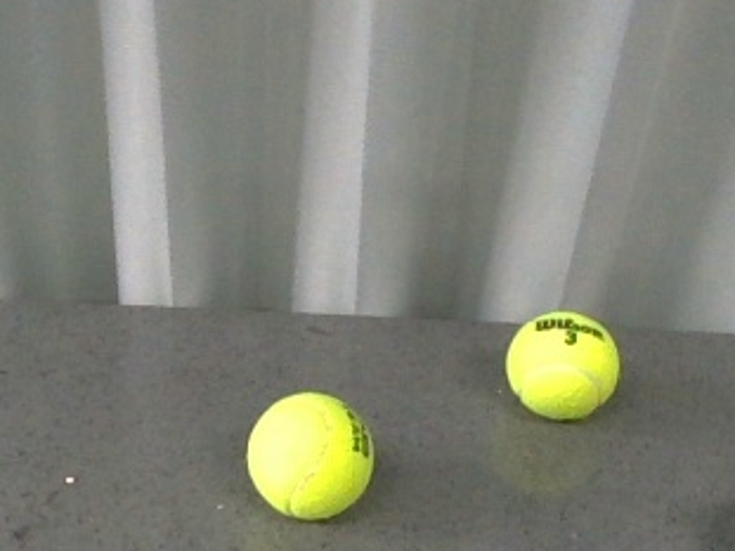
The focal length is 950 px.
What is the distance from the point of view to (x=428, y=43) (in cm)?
62.8

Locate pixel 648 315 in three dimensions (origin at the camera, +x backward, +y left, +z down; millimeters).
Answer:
(-746, -214, 32)

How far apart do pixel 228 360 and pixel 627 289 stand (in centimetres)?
30.7

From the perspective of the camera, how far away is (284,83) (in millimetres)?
638

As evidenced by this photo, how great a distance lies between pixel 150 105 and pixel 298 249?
15.0cm

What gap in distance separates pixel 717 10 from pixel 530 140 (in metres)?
0.140

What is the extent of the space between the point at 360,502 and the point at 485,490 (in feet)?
0.247

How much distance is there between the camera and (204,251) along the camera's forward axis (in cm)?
68.1

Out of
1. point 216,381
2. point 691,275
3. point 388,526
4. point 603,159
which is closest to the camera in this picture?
point 388,526

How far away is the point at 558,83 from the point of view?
2.116 feet

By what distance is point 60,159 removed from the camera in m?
0.657

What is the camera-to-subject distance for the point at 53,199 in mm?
672

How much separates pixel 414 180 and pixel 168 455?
0.855 ft

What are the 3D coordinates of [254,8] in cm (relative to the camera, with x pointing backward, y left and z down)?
(-61.6, 7.4, -17.0)

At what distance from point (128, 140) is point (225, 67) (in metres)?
0.081

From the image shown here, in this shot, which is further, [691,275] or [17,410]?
[691,275]

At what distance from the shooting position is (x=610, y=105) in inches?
25.44

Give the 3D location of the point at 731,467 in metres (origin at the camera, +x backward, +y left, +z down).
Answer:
(-0.588, -0.221, 0.118)

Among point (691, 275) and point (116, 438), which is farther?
point (691, 275)

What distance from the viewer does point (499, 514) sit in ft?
1.712

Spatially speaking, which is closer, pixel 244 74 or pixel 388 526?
pixel 388 526

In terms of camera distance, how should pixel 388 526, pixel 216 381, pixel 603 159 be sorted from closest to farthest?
1. pixel 388 526
2. pixel 216 381
3. pixel 603 159

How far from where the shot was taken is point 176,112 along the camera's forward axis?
62.3 centimetres
